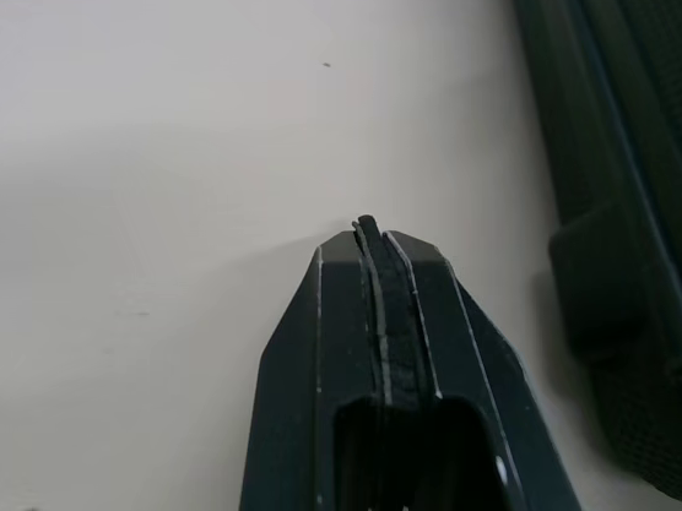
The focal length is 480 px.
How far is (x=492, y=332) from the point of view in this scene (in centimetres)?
6.5

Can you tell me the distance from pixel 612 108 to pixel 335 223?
56 mm

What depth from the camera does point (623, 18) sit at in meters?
0.088

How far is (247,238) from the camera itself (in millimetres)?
101

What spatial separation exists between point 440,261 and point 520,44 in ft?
0.305

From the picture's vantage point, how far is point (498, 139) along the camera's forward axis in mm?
120

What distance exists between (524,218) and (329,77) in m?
0.061

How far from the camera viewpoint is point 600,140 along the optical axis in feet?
0.270

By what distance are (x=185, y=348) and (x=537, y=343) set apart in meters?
0.066

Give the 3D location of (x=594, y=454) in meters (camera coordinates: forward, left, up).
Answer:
(0.083, -0.044, -0.035)

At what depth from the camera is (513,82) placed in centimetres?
13.1

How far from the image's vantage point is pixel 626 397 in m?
0.077

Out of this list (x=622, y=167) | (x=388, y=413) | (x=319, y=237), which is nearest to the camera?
(x=388, y=413)

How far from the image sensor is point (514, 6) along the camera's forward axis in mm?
140

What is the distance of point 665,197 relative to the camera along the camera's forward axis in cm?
7.1

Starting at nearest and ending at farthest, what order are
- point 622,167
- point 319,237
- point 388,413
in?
point 388,413 < point 622,167 < point 319,237

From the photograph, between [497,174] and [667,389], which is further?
[497,174]

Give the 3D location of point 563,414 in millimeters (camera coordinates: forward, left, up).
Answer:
(86, -40, -29)

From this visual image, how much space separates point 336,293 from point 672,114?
0.058 meters

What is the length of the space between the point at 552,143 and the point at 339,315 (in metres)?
0.075

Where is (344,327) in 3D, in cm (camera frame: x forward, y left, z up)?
(6.3, 0.0, -0.9)

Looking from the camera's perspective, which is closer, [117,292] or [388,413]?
[388,413]

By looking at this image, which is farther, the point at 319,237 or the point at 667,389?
the point at 319,237
